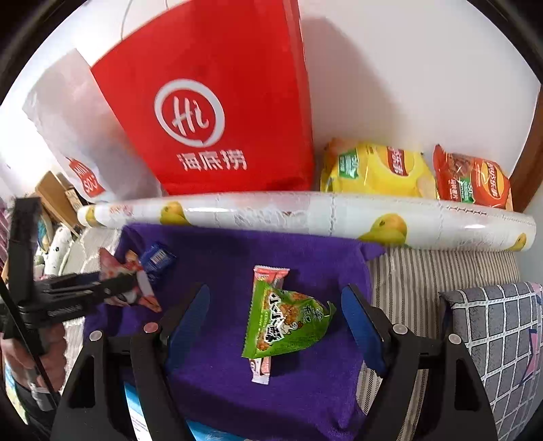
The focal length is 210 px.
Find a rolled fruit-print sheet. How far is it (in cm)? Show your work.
Pixel: (305, 214)
Endpoints: (305, 234), (308, 191)
Apparent size = √((308 - 305)² + (234 - 191)²) = 43 px
Real size ≈ 4.3 cm
Distance from the camera = focal length × real size / apparent size = 210 × 4.3 / 43 = 21.0 cm
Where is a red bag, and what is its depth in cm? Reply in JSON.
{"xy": [210, 102], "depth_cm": 16.0}
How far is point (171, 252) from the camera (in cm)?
25.7
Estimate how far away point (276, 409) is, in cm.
14.1
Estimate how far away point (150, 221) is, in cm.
25.4
